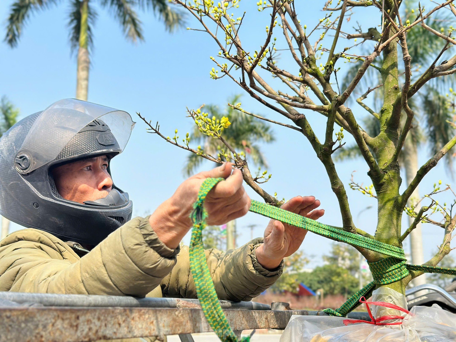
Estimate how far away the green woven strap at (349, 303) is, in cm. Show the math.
Opposite edges: (327, 313), (376, 285)
Real size ≈ 26.5 cm
Size in pixels = √((376 − 327)² + (313 − 285)²) = 56 px
Focal length ≈ 440 px
Depth = focal length × real size ÷ size in pixels = 440 × 26.5 ÷ 56 = 208.2 cm
